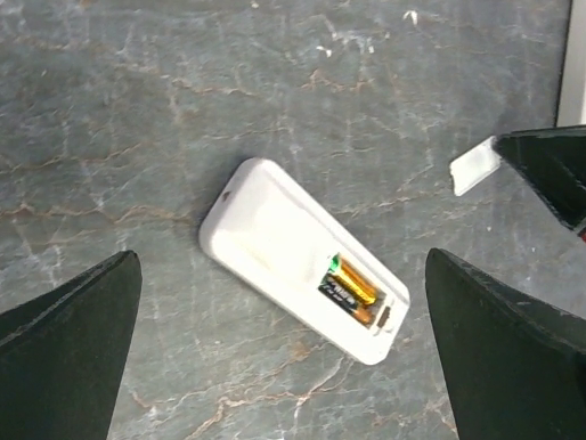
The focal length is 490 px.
- how far do I still have to push forward to be even with the gold-banded seated battery at (332,288)
(Unit: cm)
- around 3.8 cm
- Align with the gold-banded seated battery at (332,288): left or right?
- right
